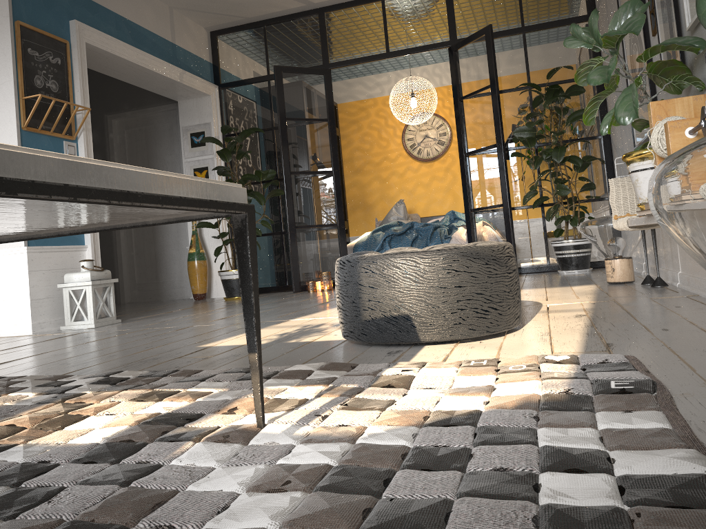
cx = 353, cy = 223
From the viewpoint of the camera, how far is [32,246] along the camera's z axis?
4.15 metres

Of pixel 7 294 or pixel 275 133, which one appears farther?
pixel 275 133

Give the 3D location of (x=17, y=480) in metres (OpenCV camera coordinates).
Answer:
(-0.57, 0.44, 1.04)

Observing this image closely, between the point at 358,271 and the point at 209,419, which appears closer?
the point at 209,419

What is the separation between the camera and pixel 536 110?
19.2ft

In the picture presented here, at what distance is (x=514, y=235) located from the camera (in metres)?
5.90

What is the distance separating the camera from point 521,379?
1407 mm

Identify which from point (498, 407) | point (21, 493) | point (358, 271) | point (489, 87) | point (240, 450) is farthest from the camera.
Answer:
point (489, 87)

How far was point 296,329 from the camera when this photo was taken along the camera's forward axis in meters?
3.00

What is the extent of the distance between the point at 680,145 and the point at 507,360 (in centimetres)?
104

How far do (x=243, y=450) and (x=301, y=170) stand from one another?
5.23m

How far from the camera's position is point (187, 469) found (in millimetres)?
1021

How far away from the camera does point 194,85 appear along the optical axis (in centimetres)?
640

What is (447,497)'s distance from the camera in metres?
0.80

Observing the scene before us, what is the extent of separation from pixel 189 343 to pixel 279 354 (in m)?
0.77

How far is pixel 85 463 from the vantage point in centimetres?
111

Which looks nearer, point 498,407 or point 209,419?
point 498,407

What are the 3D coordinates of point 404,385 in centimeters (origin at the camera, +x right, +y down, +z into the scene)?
(13, 40, 149)

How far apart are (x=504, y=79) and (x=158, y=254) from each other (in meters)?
4.42

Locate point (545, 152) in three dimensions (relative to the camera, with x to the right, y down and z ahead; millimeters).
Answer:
(1661, -606, 5258)

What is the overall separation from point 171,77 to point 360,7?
2084mm

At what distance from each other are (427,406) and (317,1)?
5.81m

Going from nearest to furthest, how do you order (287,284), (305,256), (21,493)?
(21,493) < (305,256) < (287,284)
